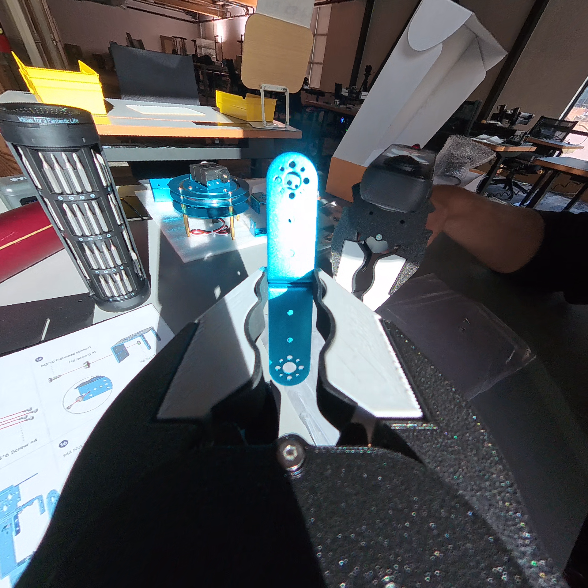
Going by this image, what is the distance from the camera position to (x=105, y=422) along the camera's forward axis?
2.39 inches

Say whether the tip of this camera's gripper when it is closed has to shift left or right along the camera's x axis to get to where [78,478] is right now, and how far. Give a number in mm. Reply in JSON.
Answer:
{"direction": "left", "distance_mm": 44}

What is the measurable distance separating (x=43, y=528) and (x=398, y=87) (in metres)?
0.695

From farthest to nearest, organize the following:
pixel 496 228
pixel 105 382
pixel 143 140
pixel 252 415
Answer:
pixel 143 140, pixel 496 228, pixel 105 382, pixel 252 415

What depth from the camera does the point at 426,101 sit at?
68.4cm

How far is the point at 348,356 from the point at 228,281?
28.3 centimetres

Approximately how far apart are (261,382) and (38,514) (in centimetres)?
19.1

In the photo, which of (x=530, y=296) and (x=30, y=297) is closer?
(x=30, y=297)

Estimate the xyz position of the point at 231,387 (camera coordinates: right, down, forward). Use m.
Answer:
(-0.017, 0.026, 0.069)

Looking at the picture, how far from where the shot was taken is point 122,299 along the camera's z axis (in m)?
0.269

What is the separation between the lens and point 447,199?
1.031 feet

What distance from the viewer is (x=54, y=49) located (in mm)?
4363

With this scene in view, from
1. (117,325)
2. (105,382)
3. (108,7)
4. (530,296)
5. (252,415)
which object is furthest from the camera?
(108,7)

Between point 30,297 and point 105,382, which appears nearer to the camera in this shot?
point 105,382

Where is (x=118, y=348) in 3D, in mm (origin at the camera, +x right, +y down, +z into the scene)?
(-171, 53, 241)

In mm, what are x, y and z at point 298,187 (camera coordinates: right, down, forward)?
(2, -52, 120)

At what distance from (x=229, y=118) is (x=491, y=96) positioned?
6.010 metres

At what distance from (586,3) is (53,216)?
23.257 ft

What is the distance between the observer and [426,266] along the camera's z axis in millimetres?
430

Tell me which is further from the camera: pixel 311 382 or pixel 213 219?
pixel 213 219

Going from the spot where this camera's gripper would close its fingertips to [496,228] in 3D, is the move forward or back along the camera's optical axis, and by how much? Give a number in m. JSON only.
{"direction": "forward", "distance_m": 0.175}

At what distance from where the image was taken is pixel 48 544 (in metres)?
0.043

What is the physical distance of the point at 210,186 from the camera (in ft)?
1.198

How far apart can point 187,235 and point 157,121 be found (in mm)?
1007

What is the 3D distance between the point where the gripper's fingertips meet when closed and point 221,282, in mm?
206

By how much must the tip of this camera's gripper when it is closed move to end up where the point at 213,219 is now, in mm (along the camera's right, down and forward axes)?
(-136, -111, 263)

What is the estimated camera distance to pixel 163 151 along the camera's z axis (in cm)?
106.2
